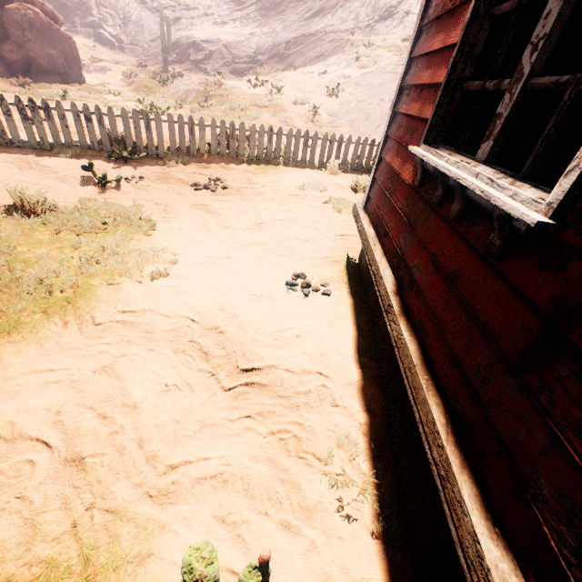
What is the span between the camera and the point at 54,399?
80.7 inches

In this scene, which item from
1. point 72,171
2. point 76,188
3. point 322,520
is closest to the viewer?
point 322,520

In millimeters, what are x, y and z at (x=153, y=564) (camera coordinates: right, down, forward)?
(-696, 1380, 1470)

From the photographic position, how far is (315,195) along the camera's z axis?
6.10 meters

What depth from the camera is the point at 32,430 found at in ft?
6.12

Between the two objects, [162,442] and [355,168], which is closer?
[162,442]

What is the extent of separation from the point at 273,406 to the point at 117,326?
1.64 metres

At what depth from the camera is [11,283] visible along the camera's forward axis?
2.85m

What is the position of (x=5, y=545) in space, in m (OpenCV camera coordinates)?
(-1.41, 1.25, 1.43)

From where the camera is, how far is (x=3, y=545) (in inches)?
56.3

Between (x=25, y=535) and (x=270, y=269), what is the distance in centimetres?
302

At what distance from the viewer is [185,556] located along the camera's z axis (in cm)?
133

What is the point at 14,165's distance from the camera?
5711 millimetres

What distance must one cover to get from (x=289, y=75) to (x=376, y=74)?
5.97 metres

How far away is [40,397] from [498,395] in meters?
2.75

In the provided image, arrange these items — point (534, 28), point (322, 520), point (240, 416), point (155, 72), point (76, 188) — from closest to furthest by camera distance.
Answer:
point (322, 520)
point (240, 416)
point (534, 28)
point (76, 188)
point (155, 72)

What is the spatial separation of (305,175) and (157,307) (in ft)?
18.6

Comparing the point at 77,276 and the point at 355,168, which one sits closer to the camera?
the point at 77,276

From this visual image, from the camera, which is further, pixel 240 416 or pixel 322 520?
pixel 240 416

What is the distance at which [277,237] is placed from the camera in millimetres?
4414

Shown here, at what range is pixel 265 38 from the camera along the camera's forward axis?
34.0m

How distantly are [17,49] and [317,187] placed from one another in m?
21.8

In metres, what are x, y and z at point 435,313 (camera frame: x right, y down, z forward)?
(0.78, 0.12, 1.58)
